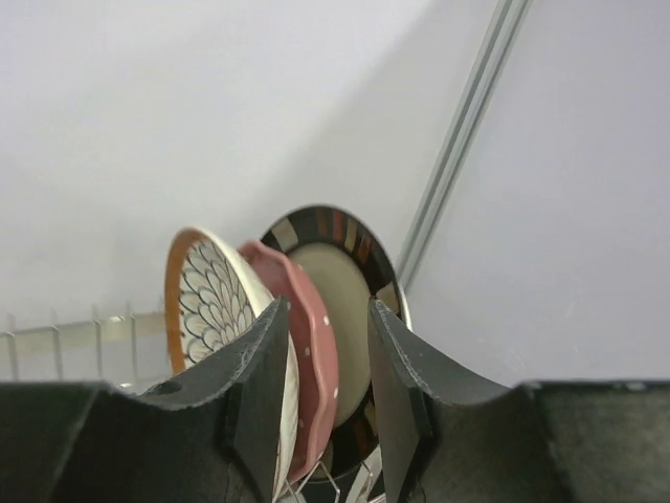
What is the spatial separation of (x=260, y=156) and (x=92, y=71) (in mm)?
171

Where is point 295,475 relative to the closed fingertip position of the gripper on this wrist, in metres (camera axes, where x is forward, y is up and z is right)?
(0.120, -0.126, -0.023)

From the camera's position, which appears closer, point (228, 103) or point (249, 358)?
point (249, 358)

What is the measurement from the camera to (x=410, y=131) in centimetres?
55.3

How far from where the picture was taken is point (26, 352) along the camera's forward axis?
352mm

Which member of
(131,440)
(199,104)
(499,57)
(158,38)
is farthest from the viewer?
(499,57)

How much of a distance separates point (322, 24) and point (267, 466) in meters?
0.414

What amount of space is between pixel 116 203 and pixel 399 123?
1.144ft

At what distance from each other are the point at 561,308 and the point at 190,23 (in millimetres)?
521

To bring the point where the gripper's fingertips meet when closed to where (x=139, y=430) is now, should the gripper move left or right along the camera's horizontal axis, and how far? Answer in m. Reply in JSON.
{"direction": "left", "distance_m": 0.018}

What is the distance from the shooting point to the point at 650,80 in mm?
423

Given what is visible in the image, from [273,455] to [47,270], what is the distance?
14.76 inches

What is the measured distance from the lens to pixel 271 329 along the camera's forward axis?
112 mm

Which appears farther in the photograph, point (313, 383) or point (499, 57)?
point (499, 57)

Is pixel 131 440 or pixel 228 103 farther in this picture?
pixel 228 103

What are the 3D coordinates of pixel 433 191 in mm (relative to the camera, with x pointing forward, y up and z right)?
(632, 94, 156)

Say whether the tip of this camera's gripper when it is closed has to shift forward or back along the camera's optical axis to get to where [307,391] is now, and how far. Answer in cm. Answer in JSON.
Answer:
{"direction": "forward", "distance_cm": 11.5}

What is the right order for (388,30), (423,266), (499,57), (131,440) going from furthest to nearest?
(423,266), (499,57), (388,30), (131,440)

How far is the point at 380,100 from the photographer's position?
0.496m

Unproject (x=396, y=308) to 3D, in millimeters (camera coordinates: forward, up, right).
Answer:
(278, -38, 43)

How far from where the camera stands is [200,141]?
40.0 cm

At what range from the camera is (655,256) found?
434 millimetres

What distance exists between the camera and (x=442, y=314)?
2.208 feet

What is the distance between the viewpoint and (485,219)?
0.592 metres

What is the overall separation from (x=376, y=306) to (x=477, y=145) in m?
0.524

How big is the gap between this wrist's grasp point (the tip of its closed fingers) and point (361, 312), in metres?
0.169

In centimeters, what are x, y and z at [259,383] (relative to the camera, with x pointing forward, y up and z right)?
(9.0, -2.9, -1.6)
